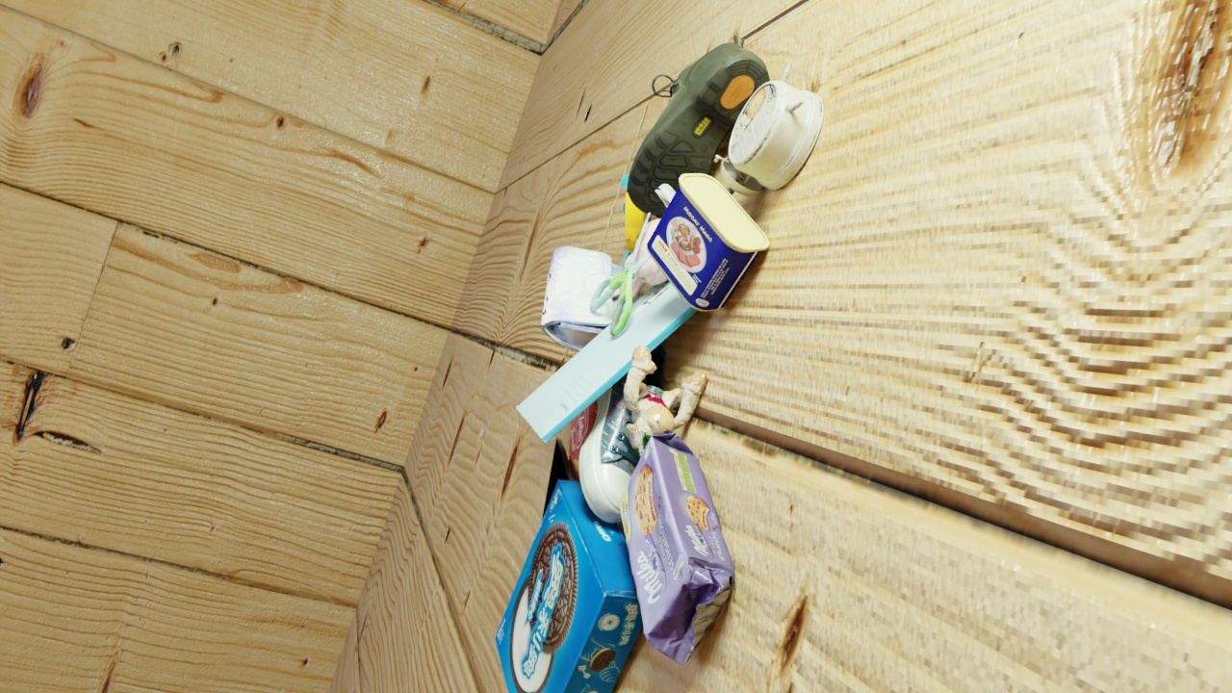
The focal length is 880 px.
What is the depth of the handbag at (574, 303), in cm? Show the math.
Edge pixels: (590, 250), (569, 349)
Physical size across the line of sight ≈ 13.6 cm
Apparent size = √((590 - 569)² + (349 - 250)²) = 101 px
Depth = focal length · physical size / apparent size = 880 · 13.6 / 101 = 118.5 cm
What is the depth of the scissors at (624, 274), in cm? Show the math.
Edge pixels: (648, 216), (610, 333)
Physical size across the line of sight ≈ 14.9 cm
Apparent size = √((648 - 610)² + (333 - 216)²) = 123 px
Depth = focal length · physical size / apparent size = 880 · 14.9 / 123 = 106.6 cm
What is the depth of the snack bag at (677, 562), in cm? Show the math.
Edge pixels: (653, 436), (695, 648)
Physical size across the line of sight ≈ 19.6 cm
Apparent size = √((695 - 653)² + (648 - 436)²) = 216 px
Depth = focal length · physical size / apparent size = 880 · 19.6 / 216 = 79.9 cm
